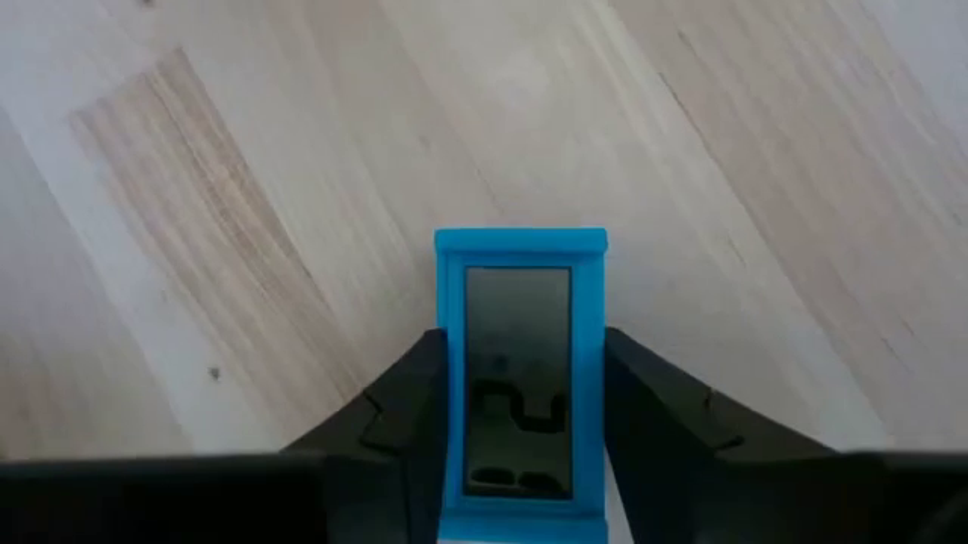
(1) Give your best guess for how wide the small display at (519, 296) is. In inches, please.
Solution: About 0.8 in.
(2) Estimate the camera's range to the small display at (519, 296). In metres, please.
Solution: About 0.100 m.
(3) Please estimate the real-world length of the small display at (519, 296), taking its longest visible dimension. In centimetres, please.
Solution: About 4.6 cm.
